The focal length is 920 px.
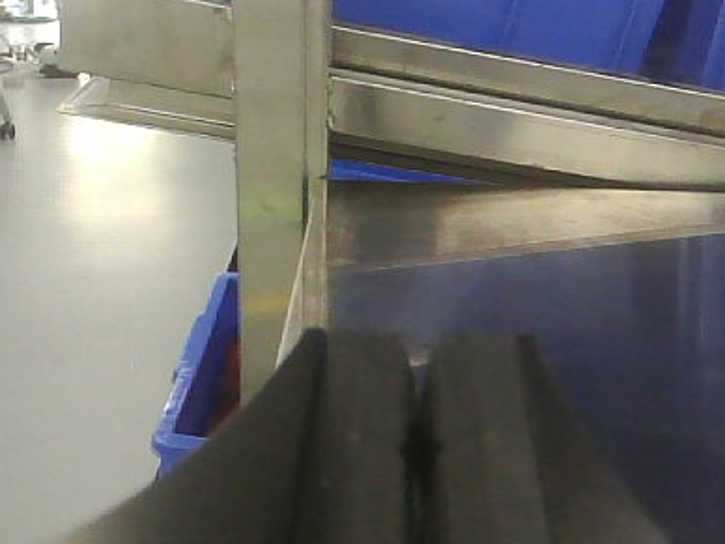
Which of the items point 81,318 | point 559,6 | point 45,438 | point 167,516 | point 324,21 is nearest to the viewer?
point 167,516

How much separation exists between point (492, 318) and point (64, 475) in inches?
48.69

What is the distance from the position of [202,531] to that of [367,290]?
411 millimetres

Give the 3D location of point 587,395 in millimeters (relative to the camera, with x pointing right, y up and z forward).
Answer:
(98, -53, 406)

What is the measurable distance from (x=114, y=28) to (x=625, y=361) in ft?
1.385

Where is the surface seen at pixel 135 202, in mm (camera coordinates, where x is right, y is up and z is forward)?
(-625, 192, 2560)

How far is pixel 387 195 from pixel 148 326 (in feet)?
4.679

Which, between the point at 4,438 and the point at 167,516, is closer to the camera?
the point at 167,516

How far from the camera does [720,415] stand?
0.398m

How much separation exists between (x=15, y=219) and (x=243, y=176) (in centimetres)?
200.6

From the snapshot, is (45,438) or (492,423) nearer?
(492,423)

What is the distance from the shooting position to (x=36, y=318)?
1.978m

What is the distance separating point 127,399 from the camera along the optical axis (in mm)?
1723

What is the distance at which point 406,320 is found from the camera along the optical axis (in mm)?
456

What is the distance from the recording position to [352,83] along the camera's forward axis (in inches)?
24.44

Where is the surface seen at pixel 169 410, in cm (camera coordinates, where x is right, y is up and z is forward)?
(-18.5, -13.1, 91.3)

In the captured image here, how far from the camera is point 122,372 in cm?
180.0

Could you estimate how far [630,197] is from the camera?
0.644 meters

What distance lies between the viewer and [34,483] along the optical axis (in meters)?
1.515

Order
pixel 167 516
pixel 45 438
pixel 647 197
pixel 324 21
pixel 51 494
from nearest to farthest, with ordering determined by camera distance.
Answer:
pixel 167 516, pixel 324 21, pixel 647 197, pixel 51 494, pixel 45 438

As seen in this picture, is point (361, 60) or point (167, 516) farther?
point (361, 60)

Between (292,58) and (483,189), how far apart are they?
0.161 metres

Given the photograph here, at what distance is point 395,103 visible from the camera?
24.68 inches
